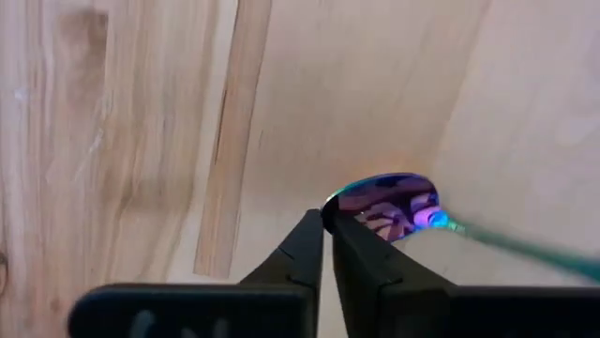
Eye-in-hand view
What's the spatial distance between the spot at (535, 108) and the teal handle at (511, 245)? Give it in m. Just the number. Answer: 0.057
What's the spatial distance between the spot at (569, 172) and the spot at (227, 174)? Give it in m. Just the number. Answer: 0.137
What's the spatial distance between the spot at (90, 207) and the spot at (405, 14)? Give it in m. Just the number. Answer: 0.141
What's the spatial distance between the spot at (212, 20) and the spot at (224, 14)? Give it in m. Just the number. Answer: 0.005
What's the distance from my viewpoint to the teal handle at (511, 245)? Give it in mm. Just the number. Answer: 129
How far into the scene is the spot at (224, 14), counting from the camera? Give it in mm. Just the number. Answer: 105
